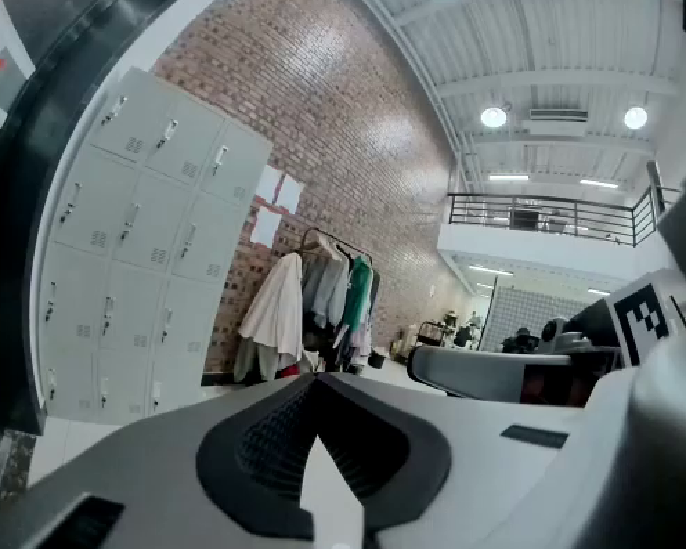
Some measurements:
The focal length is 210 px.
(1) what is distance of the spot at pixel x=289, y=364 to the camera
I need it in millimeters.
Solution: around 1447 millimeters
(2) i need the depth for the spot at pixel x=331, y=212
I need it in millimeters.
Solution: around 2082 millimeters
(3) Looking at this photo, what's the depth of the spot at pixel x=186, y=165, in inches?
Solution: around 29.1 inches
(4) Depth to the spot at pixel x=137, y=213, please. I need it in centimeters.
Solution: around 62.9 centimeters
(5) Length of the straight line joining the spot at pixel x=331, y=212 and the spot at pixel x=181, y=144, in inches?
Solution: around 59.8 inches
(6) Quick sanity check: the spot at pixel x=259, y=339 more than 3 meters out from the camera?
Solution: no
